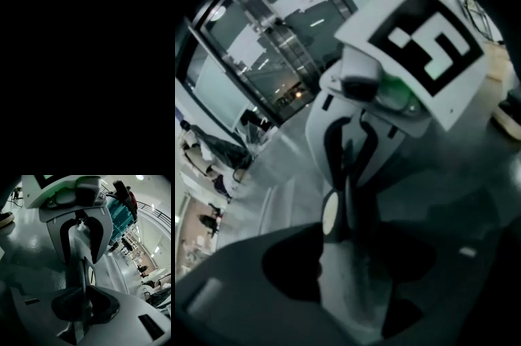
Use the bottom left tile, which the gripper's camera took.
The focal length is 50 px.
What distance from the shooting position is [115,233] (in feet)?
0.977

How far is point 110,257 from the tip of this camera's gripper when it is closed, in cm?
33.7

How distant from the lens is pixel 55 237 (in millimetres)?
94

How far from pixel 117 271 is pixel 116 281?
0.094 meters

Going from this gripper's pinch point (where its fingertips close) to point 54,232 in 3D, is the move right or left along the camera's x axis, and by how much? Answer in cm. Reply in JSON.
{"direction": "left", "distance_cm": 6.0}

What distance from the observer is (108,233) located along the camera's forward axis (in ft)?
0.318

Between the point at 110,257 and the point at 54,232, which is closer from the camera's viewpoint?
the point at 54,232

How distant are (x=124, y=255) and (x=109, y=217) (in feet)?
2.696

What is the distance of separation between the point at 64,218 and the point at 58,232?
30mm

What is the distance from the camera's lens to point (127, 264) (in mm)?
612

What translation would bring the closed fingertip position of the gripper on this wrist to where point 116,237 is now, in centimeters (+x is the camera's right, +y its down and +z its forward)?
(23.0, -21.9, 21.0)

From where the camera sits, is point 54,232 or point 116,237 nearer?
point 54,232

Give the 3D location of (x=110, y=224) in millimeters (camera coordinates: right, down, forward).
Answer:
(53, -78, 89)

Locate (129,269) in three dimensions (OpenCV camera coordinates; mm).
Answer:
(594, 115, 548)

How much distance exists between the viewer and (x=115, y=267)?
32.6 cm

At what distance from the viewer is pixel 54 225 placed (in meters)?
0.078

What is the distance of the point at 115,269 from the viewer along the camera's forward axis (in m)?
0.308

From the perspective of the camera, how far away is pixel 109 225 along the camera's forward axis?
9.0cm

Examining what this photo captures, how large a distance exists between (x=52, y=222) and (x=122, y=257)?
2.513 ft

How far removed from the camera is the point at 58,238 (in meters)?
0.095

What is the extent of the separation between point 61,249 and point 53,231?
41mm

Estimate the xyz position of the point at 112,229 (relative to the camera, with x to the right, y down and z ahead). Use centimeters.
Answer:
(5.8, -6.9, 9.4)

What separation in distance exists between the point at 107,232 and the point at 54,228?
0.359ft
